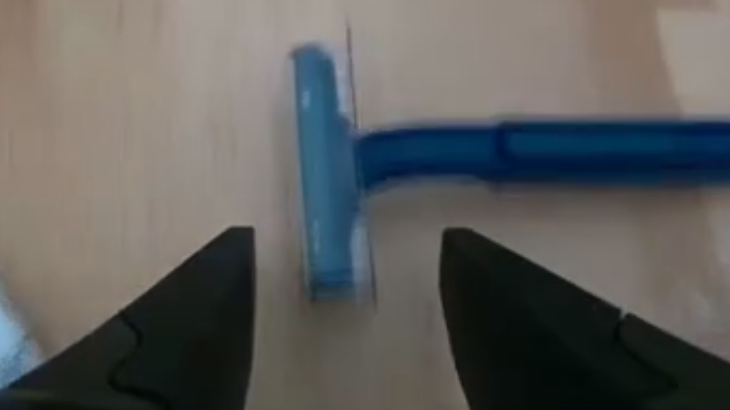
Is the separation between the blue razor at (539, 155) and the camera under 8in? Answer yes or no.
yes
Camera distance of point (582, 344) (inches)?
2.8in
Is it the case that point (503, 192) is closer to the camera than point (486, 301)? Answer yes or no.
no
Determine whether point (524, 245) is positioned at a distance of less than 9in from the camera. Answer yes or no.
yes
Depth of point (413, 374) from the viewer (inches)?
4.6in
How far does point (486, 301) sit from the blue razor at (539, 155) (inches)?
1.6in
Estimate depth: point (696, 275). In inches, please.
5.1in
